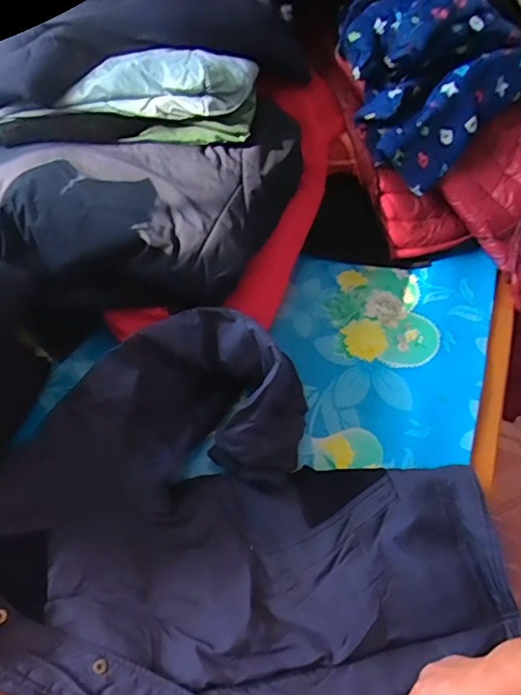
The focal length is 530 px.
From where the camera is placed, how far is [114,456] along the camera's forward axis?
2.008ft

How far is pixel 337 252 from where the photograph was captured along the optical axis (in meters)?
0.914

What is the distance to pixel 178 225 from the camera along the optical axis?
0.634 metres

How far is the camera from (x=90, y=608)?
21.39 inches

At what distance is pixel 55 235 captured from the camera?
0.629 m

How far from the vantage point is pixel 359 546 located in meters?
0.594

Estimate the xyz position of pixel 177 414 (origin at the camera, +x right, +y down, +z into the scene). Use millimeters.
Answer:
(-103, 83, 652)

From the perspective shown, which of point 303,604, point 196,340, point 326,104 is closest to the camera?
point 303,604

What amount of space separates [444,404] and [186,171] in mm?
452

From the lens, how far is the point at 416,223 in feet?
2.743

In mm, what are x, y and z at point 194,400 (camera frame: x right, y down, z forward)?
(-83, 68, 669)

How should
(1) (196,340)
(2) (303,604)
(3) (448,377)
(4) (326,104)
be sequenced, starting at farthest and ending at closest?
(4) (326,104), (3) (448,377), (1) (196,340), (2) (303,604)

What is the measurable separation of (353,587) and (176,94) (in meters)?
0.613

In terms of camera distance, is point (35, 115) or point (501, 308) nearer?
point (35, 115)

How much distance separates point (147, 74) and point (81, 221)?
0.201m

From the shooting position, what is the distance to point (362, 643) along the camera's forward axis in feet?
1.785

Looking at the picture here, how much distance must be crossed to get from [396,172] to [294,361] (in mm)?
319

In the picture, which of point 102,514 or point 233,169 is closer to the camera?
point 102,514

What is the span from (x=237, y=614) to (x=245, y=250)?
0.420 meters

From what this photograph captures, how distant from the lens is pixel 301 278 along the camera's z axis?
0.829 m

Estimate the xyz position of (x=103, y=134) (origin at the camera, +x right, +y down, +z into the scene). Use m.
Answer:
(-0.199, -0.268, 0.684)

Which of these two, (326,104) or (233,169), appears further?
(326,104)

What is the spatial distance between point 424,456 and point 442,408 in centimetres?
7.2
